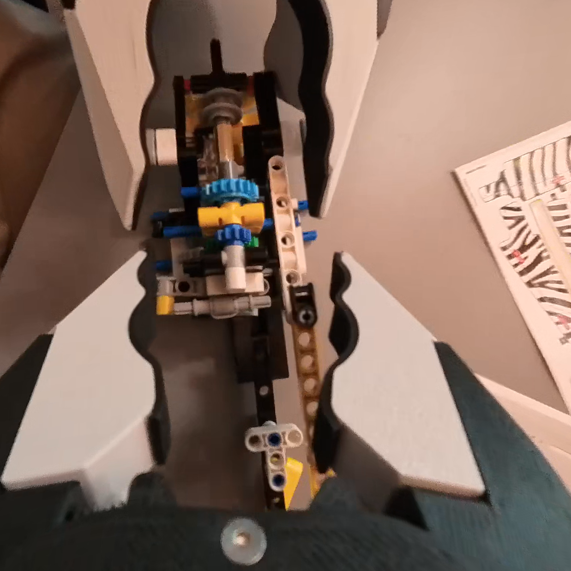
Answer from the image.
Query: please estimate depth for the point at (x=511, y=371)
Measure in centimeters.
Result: The distance from the camera to the point at (x=511, y=371) is 21 cm.
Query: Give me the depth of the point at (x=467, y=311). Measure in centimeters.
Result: The point at (x=467, y=311) lies at roughly 21 cm from the camera.
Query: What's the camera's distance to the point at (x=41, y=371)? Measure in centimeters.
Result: In this image, the depth of the point at (x=41, y=371) is roughly 7 cm.
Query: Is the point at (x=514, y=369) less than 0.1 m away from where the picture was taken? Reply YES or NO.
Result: NO.
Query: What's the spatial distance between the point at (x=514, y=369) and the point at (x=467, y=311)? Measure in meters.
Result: In the real scene, the point at (x=514, y=369) and the point at (x=467, y=311) are separated by 0.04 m, point to point.
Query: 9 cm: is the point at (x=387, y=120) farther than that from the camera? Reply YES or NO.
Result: YES.
